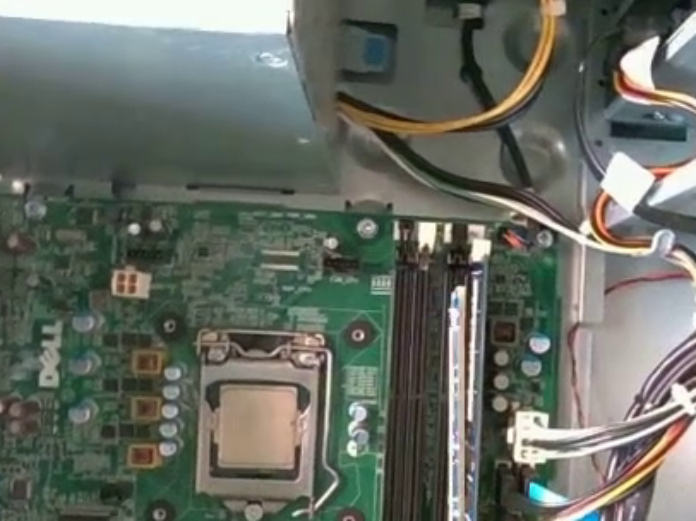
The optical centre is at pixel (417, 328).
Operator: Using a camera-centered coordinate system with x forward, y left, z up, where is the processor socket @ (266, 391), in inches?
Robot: [10.5, 2.3, -1.0]
